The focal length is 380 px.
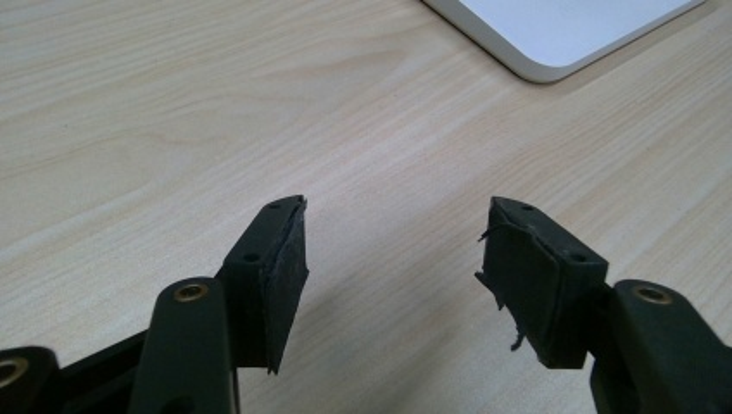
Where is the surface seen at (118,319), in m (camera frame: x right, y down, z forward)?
(-0.071, 0.033, 0.108)

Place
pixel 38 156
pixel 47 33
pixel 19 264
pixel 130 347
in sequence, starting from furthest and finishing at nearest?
pixel 47 33 > pixel 38 156 > pixel 19 264 > pixel 130 347

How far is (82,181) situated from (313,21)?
12.7cm

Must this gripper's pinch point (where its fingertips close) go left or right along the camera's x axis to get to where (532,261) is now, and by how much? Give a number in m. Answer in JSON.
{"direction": "right", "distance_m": 0.024}

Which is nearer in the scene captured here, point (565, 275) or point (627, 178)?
point (565, 275)

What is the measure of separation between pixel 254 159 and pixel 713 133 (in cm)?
19.8

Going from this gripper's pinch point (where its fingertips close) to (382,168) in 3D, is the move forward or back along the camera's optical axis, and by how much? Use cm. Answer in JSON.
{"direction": "forward", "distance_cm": 3.0}

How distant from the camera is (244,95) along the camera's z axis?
0.158 meters

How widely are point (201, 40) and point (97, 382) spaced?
16.2 centimetres

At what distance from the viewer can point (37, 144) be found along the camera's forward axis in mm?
139

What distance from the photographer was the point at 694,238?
135mm

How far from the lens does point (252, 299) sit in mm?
69

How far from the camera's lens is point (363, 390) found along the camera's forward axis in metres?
0.103

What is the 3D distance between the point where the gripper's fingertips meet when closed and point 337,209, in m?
0.028

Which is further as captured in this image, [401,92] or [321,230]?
[401,92]

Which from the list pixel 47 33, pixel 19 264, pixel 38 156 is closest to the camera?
pixel 19 264

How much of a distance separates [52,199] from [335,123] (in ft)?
0.341

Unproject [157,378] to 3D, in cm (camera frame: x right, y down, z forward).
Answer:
(-2.7, 2.3, 4.9)

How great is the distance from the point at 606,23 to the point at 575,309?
0.176 meters

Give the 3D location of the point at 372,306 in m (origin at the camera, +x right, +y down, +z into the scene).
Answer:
(0.002, 0.031, 0.115)

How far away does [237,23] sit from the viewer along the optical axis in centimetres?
18.5

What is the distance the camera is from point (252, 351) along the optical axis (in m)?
0.071

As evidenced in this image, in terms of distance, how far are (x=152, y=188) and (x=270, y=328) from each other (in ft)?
0.292

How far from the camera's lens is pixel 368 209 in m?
0.133

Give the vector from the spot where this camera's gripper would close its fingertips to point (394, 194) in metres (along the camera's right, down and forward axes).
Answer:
(0.000, -0.011, 0.025)

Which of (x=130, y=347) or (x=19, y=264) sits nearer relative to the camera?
(x=130, y=347)

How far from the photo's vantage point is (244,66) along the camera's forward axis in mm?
168
